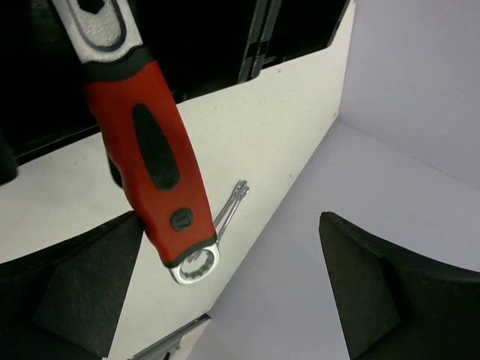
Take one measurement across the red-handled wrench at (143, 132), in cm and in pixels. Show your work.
Physical size ≈ 3.2 cm
Edges: (107, 147), (180, 118)
Size in the image = √((180 - 107)² + (147 - 118)²) = 79 px
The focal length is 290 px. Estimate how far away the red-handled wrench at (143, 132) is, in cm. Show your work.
Depth = focal length · physical size / size in the image = 290 · 3.2 / 79 = 11.7 cm
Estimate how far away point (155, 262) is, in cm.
36.8
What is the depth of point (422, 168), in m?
0.840
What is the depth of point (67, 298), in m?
0.085
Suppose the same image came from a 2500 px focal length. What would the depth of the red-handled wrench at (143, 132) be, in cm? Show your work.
Depth = focal length · physical size / size in the image = 2500 · 3.2 / 79 = 101.3 cm
